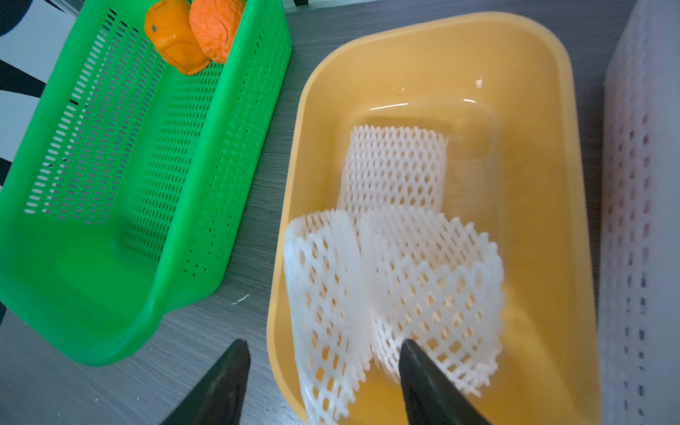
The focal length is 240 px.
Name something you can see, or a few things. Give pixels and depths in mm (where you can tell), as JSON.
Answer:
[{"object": "yellow tub", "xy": [552, 184], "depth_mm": 132}, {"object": "foam net", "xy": [404, 279]}]

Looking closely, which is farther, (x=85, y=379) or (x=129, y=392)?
(x=85, y=379)

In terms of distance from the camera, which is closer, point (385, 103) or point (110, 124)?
point (385, 103)

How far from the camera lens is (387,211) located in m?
0.15

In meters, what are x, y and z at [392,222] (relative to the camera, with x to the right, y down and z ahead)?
(0.039, 0.004, 0.143)

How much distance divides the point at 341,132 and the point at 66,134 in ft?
1.03

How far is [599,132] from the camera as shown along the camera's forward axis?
170 millimetres

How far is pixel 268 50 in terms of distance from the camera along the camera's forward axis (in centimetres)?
22.7

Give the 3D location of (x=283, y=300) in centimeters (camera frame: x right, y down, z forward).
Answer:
(-2.9, 5.3, 15.6)

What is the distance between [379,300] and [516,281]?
0.334 ft

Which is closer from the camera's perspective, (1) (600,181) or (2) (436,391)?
(2) (436,391)

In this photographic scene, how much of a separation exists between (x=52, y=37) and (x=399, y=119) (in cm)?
62.3

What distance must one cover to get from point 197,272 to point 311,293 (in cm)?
13.1

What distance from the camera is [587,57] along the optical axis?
0.598 ft

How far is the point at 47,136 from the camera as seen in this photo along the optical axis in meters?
0.26

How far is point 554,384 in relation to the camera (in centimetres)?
11.7

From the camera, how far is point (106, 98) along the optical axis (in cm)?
29.7

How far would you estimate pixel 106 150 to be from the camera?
0.996ft
